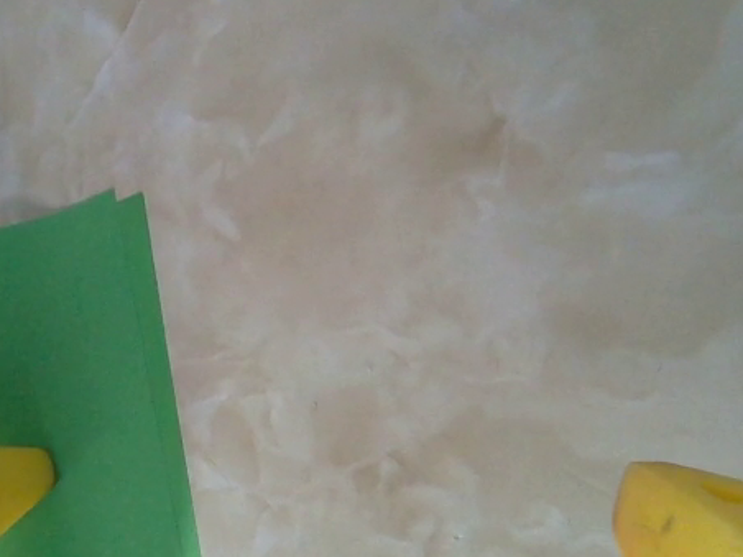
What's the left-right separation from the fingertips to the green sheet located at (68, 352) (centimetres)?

Estimate: 9 centimetres left.

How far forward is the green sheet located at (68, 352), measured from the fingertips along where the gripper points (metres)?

About 0.14 metres along the axis.

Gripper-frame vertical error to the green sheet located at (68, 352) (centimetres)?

Shift 7 centimetres down.

